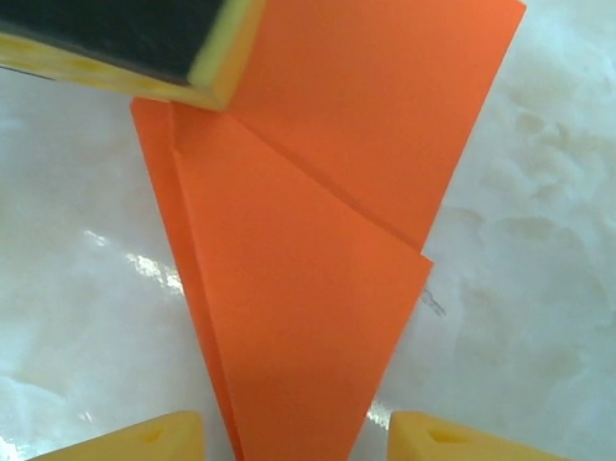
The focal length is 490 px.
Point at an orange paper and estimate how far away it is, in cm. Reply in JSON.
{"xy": [366, 116], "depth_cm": 14.0}
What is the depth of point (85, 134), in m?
0.135
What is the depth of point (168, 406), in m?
0.130
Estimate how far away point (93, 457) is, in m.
0.071
